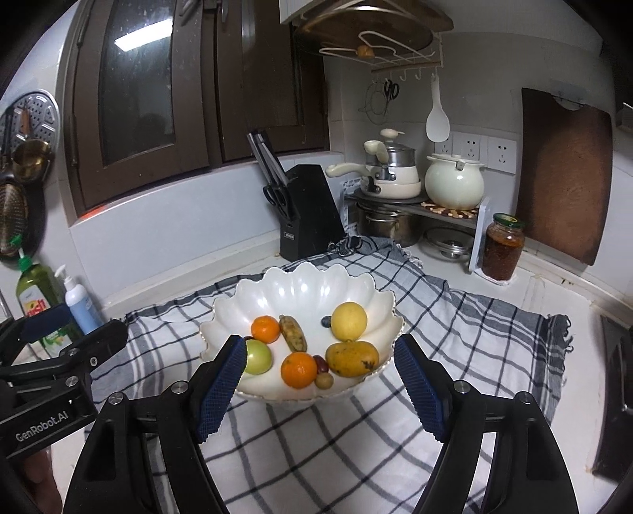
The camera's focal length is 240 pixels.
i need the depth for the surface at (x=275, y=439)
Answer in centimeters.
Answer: ~23.4 cm
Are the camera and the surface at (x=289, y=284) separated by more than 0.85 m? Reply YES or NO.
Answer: NO
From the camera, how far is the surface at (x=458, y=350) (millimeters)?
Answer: ~322 mm
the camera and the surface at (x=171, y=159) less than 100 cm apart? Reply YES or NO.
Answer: YES
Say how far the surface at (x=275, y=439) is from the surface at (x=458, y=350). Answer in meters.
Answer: ~0.290 m
